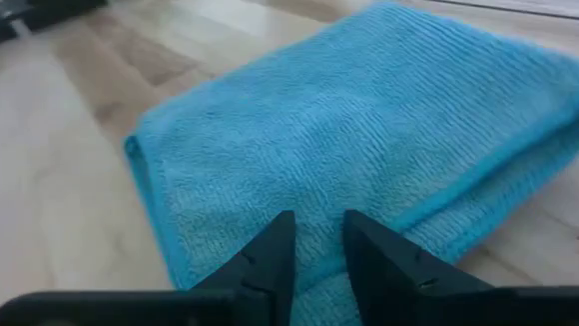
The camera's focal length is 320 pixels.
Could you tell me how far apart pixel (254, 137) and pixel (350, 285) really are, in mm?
72 millimetres

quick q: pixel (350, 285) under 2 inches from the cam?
no

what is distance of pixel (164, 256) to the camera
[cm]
11.5 centimetres

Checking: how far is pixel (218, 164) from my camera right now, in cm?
13.4 centimetres

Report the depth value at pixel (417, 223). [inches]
4.1 inches

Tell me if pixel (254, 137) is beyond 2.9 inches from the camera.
yes

